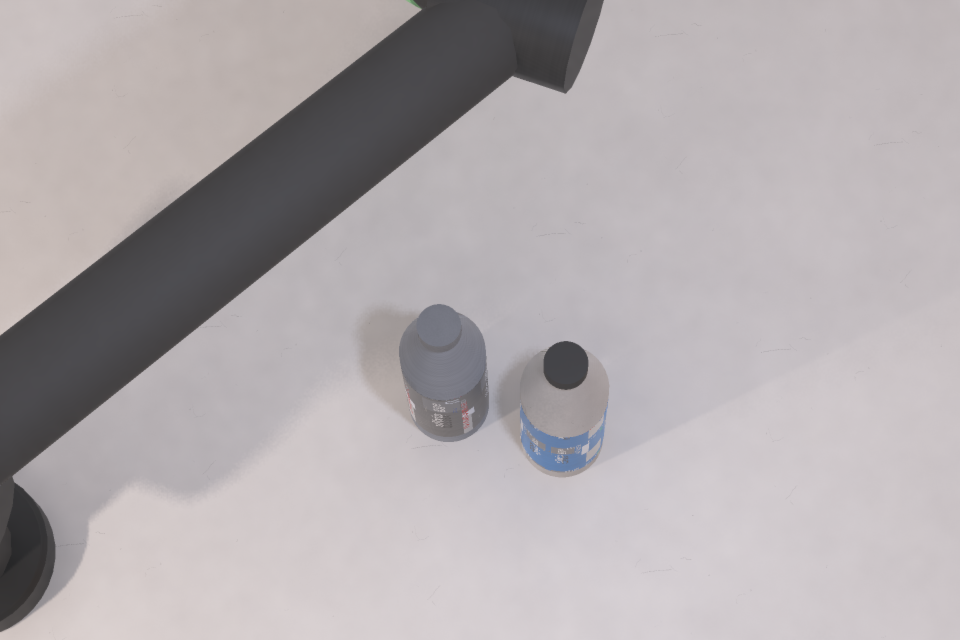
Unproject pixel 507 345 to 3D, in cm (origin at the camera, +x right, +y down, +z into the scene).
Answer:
(2.1, 1.9, 159.1)

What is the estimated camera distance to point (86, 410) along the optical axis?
4.123 ft

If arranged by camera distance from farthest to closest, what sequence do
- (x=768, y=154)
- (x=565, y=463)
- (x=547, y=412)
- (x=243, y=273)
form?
(x=768, y=154)
(x=565, y=463)
(x=547, y=412)
(x=243, y=273)

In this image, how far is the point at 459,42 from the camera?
133.3cm

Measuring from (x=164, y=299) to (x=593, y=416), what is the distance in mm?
328

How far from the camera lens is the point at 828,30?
5.471 feet

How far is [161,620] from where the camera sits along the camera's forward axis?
153.0 centimetres

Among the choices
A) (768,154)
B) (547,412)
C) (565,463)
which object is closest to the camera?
(547,412)

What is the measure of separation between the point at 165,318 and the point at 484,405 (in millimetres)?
341

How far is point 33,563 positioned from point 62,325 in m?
0.327

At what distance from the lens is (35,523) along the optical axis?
1.519 metres

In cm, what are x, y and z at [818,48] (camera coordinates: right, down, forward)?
(26.9, -21.6, 166.3)

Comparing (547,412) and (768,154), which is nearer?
(547,412)

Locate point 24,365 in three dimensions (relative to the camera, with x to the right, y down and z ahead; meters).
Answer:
(-0.268, 0.027, 1.231)

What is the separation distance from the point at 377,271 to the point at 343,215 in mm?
54

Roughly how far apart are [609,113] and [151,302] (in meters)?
0.517

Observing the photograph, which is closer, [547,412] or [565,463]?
[547,412]

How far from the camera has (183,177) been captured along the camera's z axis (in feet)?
5.382

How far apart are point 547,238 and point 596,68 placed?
0.491 feet

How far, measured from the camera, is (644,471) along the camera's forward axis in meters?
1.557

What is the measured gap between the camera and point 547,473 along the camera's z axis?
1554 mm

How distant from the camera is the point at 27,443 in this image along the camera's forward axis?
123.5cm
